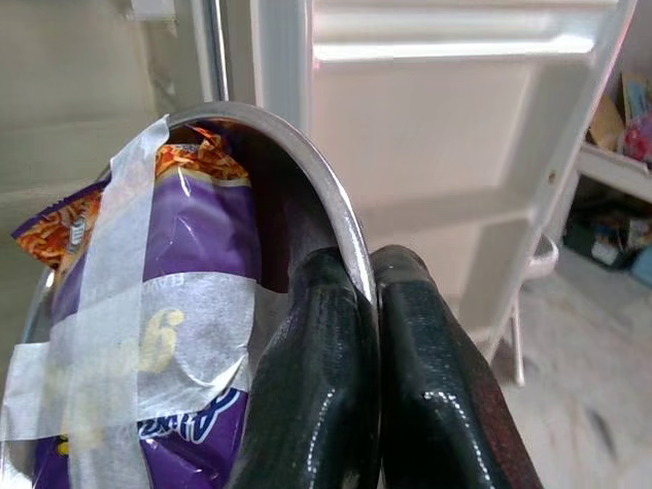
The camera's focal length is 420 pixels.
Looking at point (220, 132) and point (187, 435), what sits nearer the lens is point (187, 435).
Looking at point (630, 425) and point (283, 61), what sits nearer the lens is point (283, 61).
Looking at point (128, 228) and point (203, 22), what sits nearer the lens is point (128, 228).
Relative to the camera, point (385, 309) sits at a depth of 0.074 m.
Going straight from point (630, 425) to point (203, 22) covers 1.185 m.
